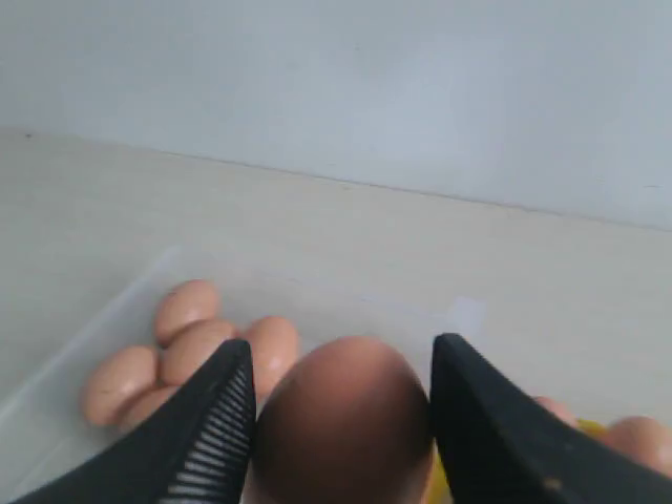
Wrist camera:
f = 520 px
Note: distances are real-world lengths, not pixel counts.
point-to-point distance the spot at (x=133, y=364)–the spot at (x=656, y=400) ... 343 millimeters.
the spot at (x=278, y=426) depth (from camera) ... 106 millimeters.
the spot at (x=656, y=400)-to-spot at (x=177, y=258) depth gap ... 136 millimeters.
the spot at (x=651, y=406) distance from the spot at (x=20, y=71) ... 740 millimeters.
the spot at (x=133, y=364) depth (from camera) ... 343 millimeters.
